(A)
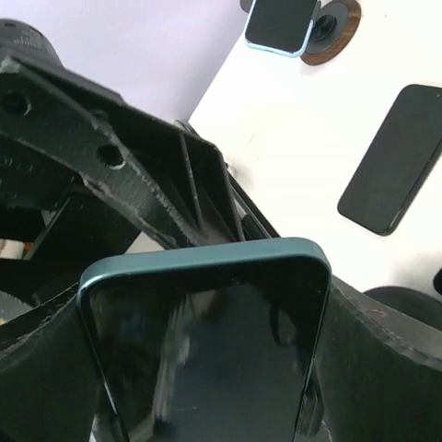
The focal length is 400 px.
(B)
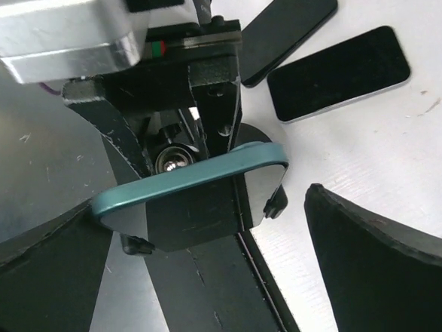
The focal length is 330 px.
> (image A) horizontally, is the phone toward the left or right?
right
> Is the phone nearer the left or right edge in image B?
right
